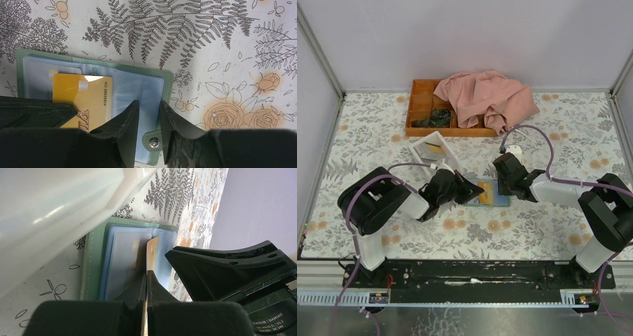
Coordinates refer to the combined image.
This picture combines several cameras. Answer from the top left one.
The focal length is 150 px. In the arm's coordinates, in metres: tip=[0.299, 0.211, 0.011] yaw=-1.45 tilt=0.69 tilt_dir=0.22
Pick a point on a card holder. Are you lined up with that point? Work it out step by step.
Card holder: pixel (167, 78)
Where the gripper would land if it went straight down: (149, 102)
Gap right in the image ~ 0.018 m
Gap up in the image ~ 0.025 m
Image right, in the arm's axes = (cos(yaw), sin(yaw)) = (cos(-1.45), sin(-1.45)) = (0.121, -0.993)
Image up, in the arm's axes = (-sin(yaw), cos(yaw)) = (0.993, 0.121)
Move = gap right * image right + gap up * image up = 0.018 * (0.121, -0.993) + 0.025 * (0.993, 0.121) = (0.027, -0.015) m
Target = tip + move = (0.299, 0.211) + (0.027, -0.015) = (0.326, 0.196) m
Distance to move = sqrt(0.027**2 + (-0.015)**2) = 0.031 m
Lined up (within 0.02 m)? 0.031 >= 0.02, so no
